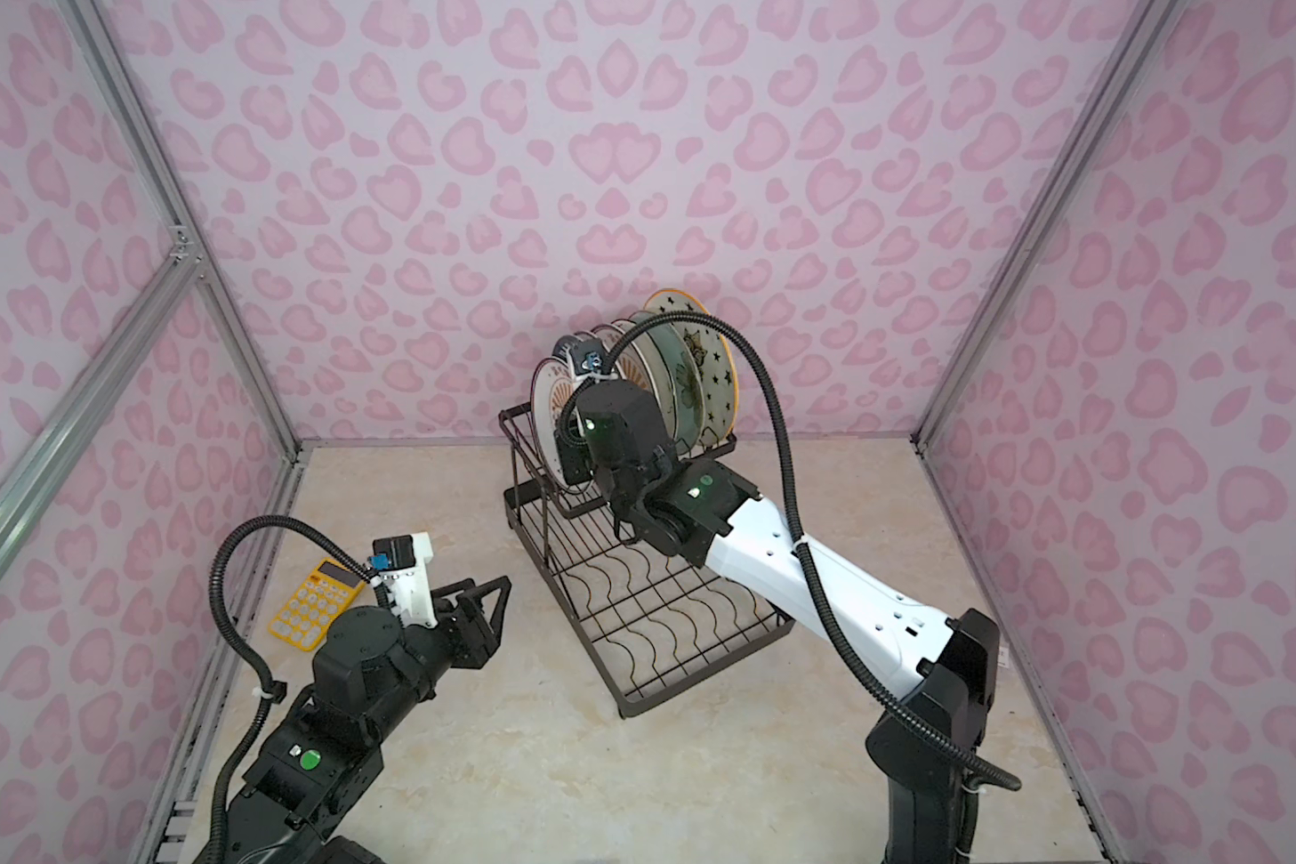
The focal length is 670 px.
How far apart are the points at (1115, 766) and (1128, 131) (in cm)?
79.1
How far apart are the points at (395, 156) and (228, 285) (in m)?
0.34
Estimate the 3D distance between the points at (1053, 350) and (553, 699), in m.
0.86
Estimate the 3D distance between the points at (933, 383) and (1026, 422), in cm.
19.9
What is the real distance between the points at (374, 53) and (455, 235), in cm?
23.7
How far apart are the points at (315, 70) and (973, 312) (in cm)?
100.9
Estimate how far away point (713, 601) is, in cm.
99.7
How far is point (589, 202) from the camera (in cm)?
94.3
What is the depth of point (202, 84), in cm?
81.2
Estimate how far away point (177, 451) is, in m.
0.95
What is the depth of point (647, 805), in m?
0.83
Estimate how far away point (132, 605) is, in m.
0.85
